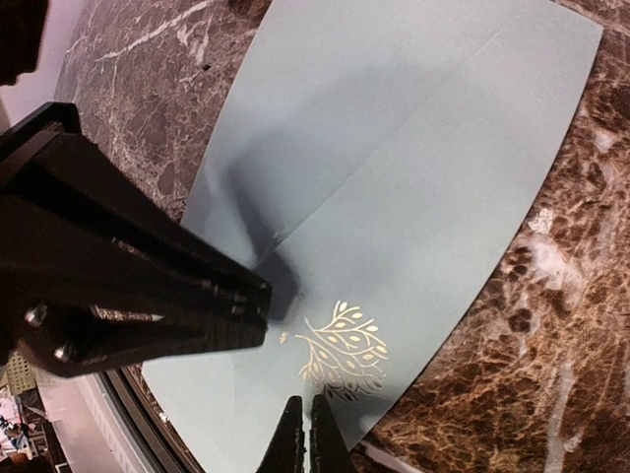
**Can you tell how far the surface at (284, 270) is from the camera? Tell me briefly.**
I'd estimate 105 millimeters.

**Not the pixel distance, the real one: how far is the surface at (351, 235) from the surface at (284, 270)? Tell me briefly.**
Around 26 millimeters, point to point.

**how much behind the surface at (241, 360) is the surface at (77, 53)
Tell me briefly.**
219 millimeters farther.

**Compute the norm of the vector from the surface at (204, 398) to the surface at (169, 290). Tell me briefly.**
Roughly 86 millimeters.

**depth check: the surface at (262, 281) beyond the surface at (204, 398)? (yes/no)**
No

**camera to the surface at (169, 290) distance pls
Tell me briefly.**
73 millimeters or so.

**Tell me the distance from the camera to the surface at (351, 235). Tell me briefly.**
It's 91 millimeters away.

